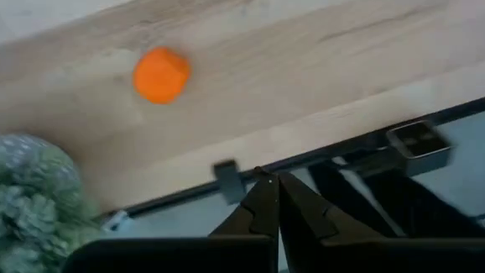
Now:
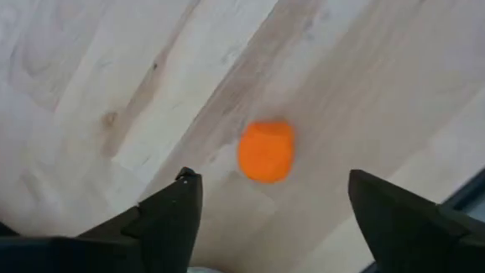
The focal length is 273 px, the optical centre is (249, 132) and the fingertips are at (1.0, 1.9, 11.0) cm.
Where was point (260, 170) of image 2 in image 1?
[149, 89]
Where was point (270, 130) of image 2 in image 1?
[173, 62]
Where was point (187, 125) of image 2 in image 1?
[97, 9]
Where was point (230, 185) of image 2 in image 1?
[112, 85]
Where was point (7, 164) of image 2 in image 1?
out of view
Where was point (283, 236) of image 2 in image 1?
[136, 145]
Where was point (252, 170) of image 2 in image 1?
[143, 85]
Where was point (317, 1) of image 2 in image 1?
out of view
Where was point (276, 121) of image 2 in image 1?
[181, 57]
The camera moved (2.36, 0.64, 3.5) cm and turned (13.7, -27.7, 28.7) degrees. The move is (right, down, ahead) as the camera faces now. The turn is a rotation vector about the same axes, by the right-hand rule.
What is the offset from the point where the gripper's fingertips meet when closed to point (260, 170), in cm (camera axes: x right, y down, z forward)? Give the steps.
Match in image 1: (149, 89)
Lens distortion: small
Corrected for the turn = (149, 89) rotated by (-13.7, 27.7, -28.7) degrees = (289, 172)
Parallax in x = 289 - 260 = 29 px
Pixels from centre = 289 - 249 = 40 px
Depth = (focal length · move right - pixels from centre · move ahead) / parallax = (273 · 2.36 - 40 · 3.5) / 29 = (644.28 - 140) / 29 = 504.28 / 29 = 17.4 cm
Right of the camera = (x - centre x) · depth / focal length = (260 - 249) · 17.4 / 273 = 0.7 cm
Down from the camera = (y - centre y) · depth / focal length = (170 - 132) · 17.4 / 273 = 2.4 cm
Offset = (right, down, depth) - fingertips = (0.7, 2.4, 17.4) - (1.0, 1.9, 11.0) = (-0.3, 0.5, 6.4) cm
Between the fingers? no
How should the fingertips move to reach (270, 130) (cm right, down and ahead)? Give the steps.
Match in image 1: (173, 62)
Lens distortion: small
Corrected for the turn = (173, 62) rotated by (-13.7, 27.7, -28.7) degrees = (296, 139)
Parallax in x = 296 - 270 = 26 px
Pixels from centre = 296 - 249 = 47 px
Depth = (focal length · move right - pixels from centre · move ahead) / parallax = (273 · 2.36 - 47 · 3.5) / 26 = (644.28 - 164.5) / 26 = 479.78 / 26 = 18.5 cm
Right of the camera = (x - centre x) · depth / focal length = (270 - 249) · 18.5 / 273 = 1.4 cm
Down from the camera = (y - centre y) · depth / focal length = (130 - 132) · 18.5 / 273 = -0.1 cm
Offset = (right, down, depth) - fingertips = (1.4, -0.1, 18.5) - (1.0, 1.9, 11.0) = (0.4, -2.0, 7.5) cm
Between the fingers? no
